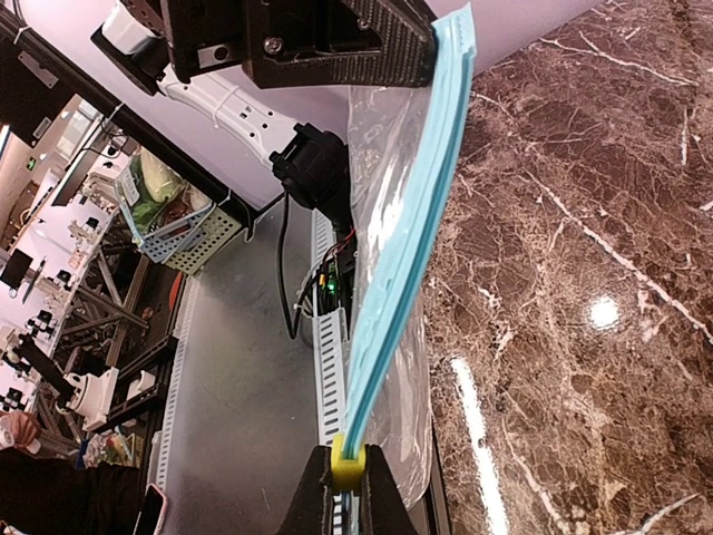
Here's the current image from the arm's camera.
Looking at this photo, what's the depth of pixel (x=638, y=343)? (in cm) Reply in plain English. That's 22.3 cm.
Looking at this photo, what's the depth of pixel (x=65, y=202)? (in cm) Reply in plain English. That's 74.5 cm.
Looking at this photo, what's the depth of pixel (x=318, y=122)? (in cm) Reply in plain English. That's 65.2 cm.
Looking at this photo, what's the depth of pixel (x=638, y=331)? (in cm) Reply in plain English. That's 22.7 cm.
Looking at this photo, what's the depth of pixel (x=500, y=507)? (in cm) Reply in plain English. That's 22.8 cm.
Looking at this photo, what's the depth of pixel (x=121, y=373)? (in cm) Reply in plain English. That's 79.7 cm.
